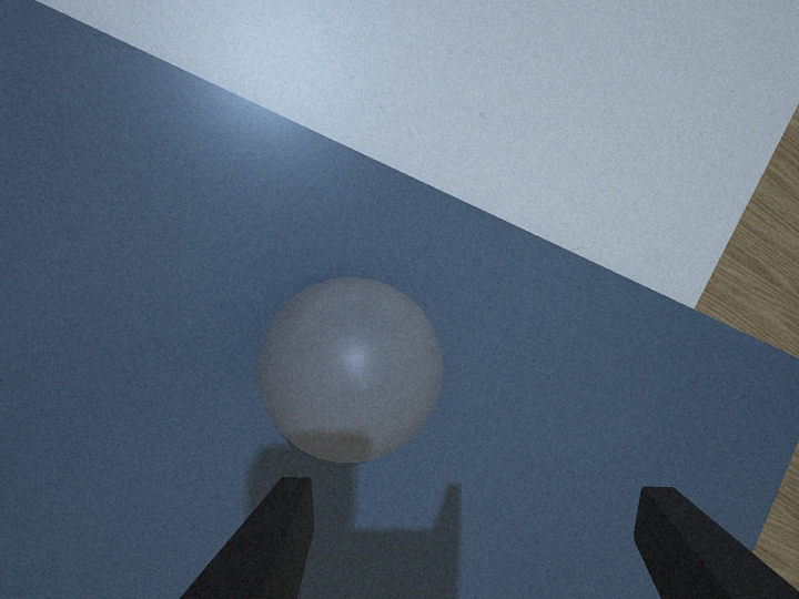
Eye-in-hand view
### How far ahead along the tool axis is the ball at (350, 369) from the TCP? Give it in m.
Counting only the direction the gripper points, the ball at (350, 369) is ahead of the jaw tips by 0.057 metres.

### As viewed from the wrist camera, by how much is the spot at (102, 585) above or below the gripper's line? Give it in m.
For the arm to point straight at the spot at (102, 585), its up/down shift in the gripper's own frame is 0.107 metres down.

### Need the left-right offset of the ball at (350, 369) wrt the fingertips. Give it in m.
For the fingers to line up with the ball at (350, 369), the hand should shift 0.031 metres to the left.

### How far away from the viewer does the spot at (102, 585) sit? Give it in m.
Looking through the camera, the spot at (102, 585) is about 0.200 metres away.

